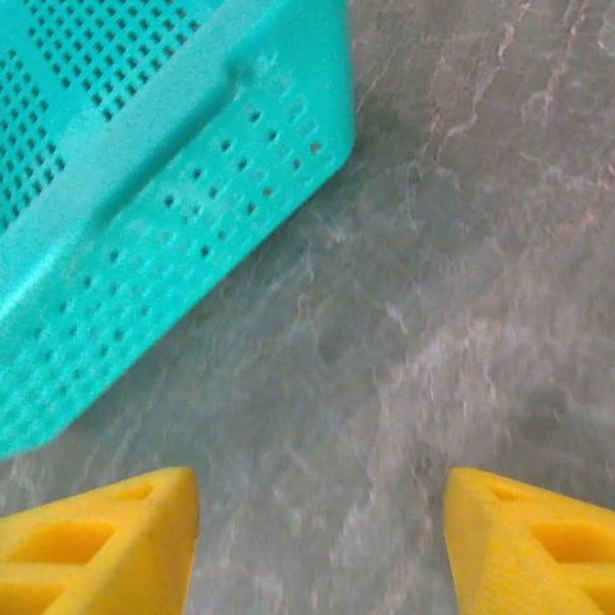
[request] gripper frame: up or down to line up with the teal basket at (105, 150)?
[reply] For pointing at the teal basket at (105, 150), the required vertical shift in the end effector's frame is up.
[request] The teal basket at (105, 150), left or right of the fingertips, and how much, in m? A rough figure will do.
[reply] 0.04 m to the left to line up with the teal basket at (105, 150).
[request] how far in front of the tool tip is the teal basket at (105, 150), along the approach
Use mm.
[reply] 33 mm more.
